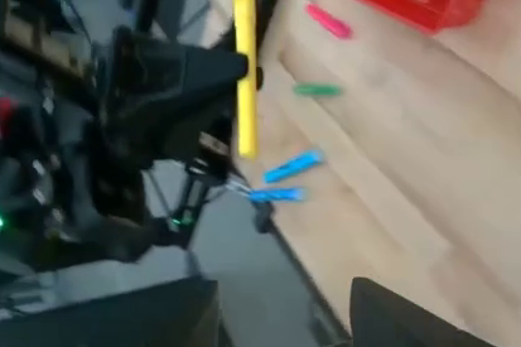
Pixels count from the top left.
left or right the yellow marker at (247, 35) = left
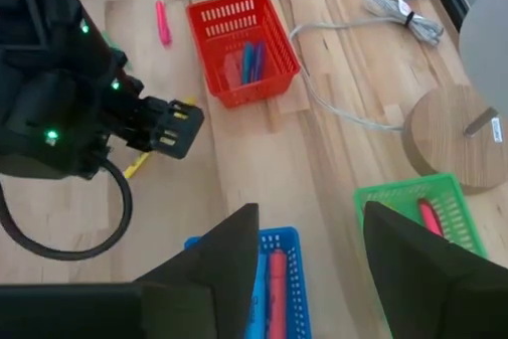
left or right the yellow marker at (132, 168) = left
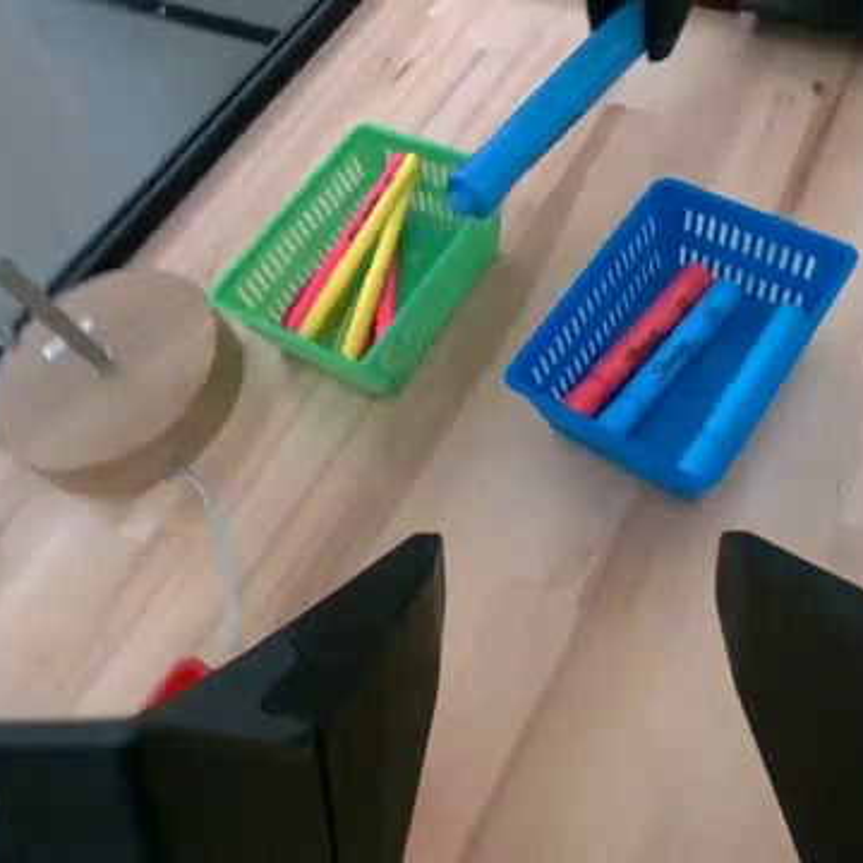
left or right the blue basket at (785, 262) = right
